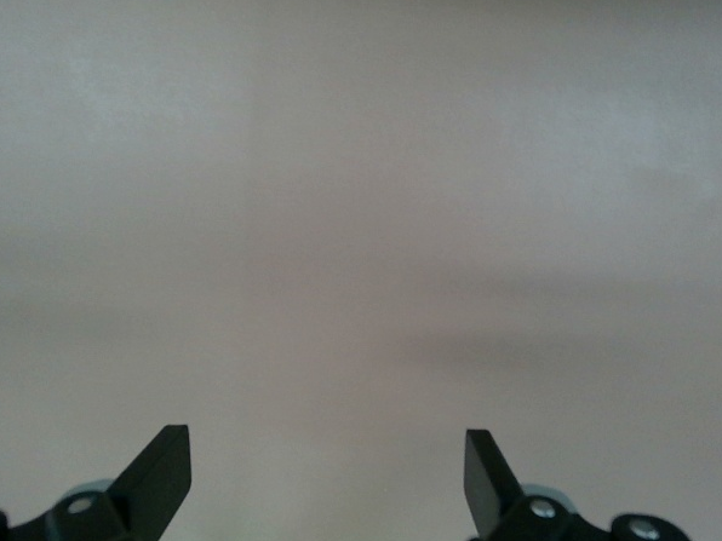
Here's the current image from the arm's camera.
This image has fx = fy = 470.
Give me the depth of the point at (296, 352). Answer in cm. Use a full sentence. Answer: Along the camera's viewing axis, the point at (296, 352) is 59.9 centimetres out.
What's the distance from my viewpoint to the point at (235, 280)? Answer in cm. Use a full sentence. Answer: The point at (235, 280) lies at roughly 57.5 centimetres from the camera.
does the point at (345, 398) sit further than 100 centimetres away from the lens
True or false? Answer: False.
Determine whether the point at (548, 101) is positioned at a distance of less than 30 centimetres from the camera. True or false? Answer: False.
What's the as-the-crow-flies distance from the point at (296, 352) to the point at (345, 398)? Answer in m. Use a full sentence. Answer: The vector from the point at (296, 352) to the point at (345, 398) has a length of 0.091 metres.
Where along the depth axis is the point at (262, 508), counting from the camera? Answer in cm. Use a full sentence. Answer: From the viewpoint of this photo, the point at (262, 508) is 64.7 centimetres away.
